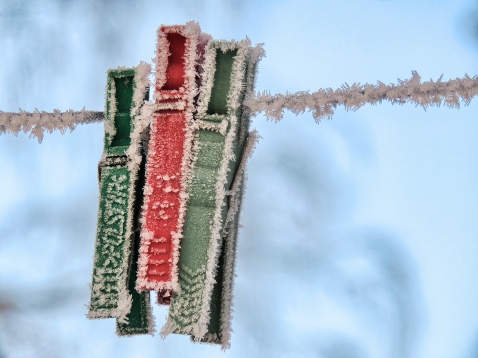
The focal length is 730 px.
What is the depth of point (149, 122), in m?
0.196
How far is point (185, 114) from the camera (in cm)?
19.3
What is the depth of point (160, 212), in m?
0.193
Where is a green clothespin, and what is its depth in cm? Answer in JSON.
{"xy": [120, 206], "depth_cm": 19.8}
